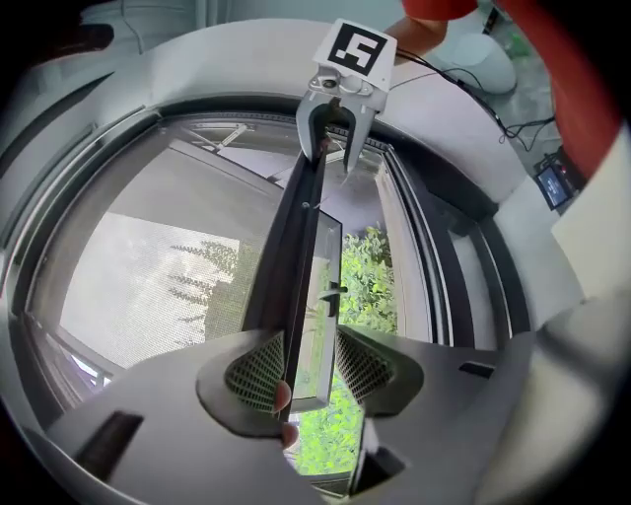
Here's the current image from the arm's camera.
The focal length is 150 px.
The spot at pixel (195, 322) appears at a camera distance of eleven inches.
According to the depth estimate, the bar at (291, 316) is four inches from the camera.
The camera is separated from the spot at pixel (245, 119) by twelve inches.
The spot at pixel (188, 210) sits thirteen inches from the camera.
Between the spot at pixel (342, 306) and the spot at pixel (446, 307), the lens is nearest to the spot at pixel (446, 307).
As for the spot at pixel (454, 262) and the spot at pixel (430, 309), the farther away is the spot at pixel (454, 262).
